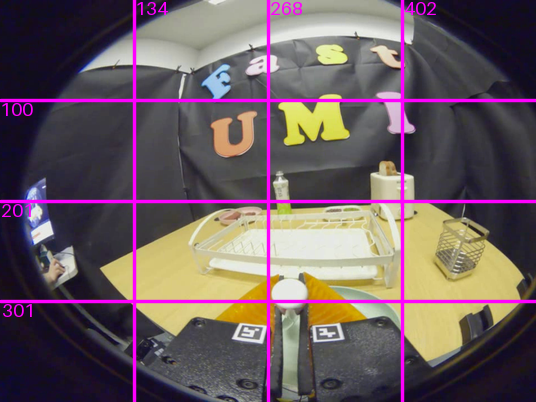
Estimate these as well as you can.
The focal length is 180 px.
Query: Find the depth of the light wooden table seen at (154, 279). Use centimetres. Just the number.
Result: 33.2
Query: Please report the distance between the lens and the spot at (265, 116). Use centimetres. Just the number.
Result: 91.4
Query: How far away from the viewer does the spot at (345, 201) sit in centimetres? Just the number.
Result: 84.2
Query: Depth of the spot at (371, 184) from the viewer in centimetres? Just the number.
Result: 64.5
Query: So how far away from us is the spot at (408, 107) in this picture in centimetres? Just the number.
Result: 60.6
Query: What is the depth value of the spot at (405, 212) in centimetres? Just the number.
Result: 45.5
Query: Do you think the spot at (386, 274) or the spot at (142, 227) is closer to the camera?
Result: spot at (386, 274)
